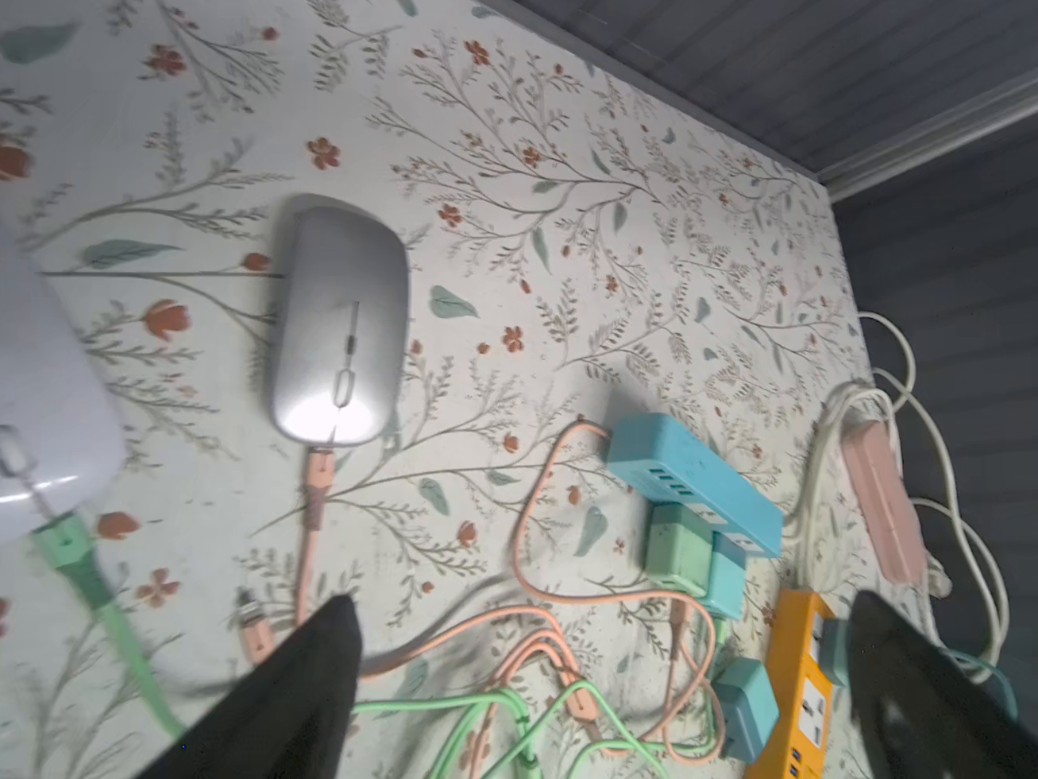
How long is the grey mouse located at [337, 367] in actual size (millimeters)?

Estimated 109 mm.

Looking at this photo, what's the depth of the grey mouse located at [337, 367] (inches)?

Depth: 9.4 in.

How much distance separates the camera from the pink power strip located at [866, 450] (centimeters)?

About 60.4 cm.

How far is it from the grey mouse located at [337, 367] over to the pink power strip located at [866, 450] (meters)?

approx 0.569 m

